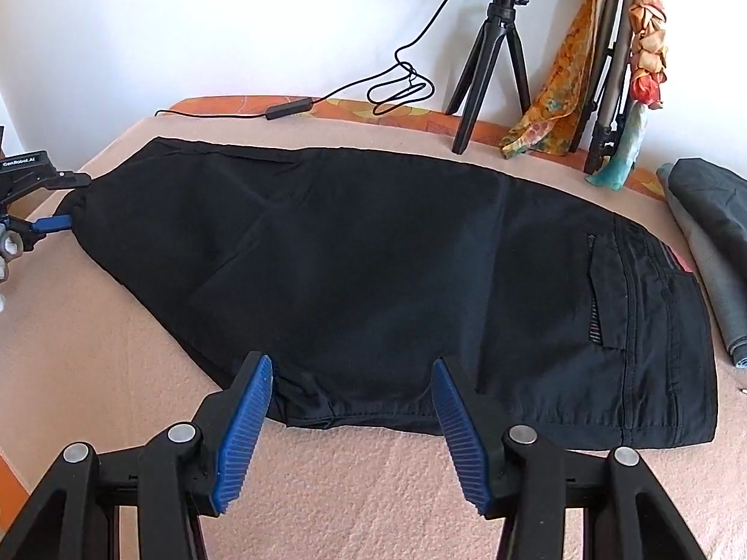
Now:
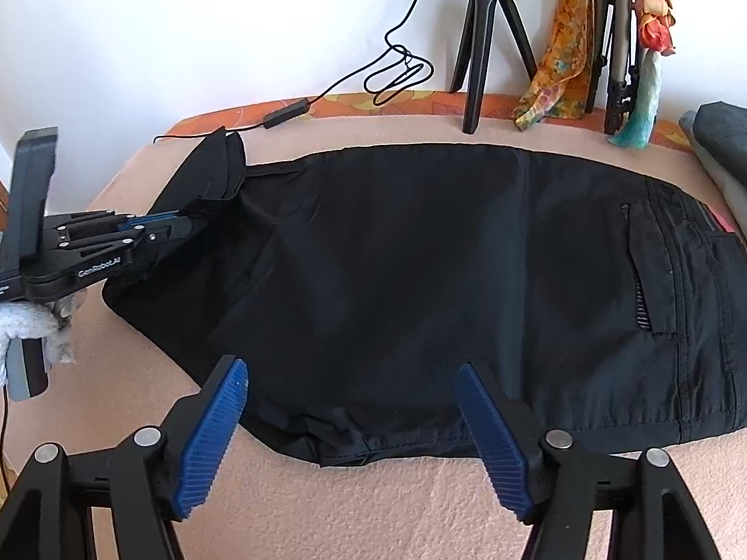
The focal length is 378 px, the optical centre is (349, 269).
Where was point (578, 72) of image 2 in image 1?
[568, 113]
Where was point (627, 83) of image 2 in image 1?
[612, 129]
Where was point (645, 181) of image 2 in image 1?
[614, 218]
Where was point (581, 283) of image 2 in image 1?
[541, 296]
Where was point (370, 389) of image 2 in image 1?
[340, 360]
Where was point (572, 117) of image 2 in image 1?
[555, 153]
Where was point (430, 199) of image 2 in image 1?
[413, 205]
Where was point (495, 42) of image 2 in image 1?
[495, 74]
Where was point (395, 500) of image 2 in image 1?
[352, 465]
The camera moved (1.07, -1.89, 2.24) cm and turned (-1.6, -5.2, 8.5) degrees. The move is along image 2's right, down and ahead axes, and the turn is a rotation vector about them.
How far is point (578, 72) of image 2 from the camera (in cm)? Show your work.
In image 1: (568, 113)
Lens distortion: too large to triangulate
Estimated depth ≈ 32.2 cm
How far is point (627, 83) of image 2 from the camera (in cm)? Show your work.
In image 1: (612, 129)
Lens distortion: too large to triangulate
Estimated depth ≈ 27.2 cm
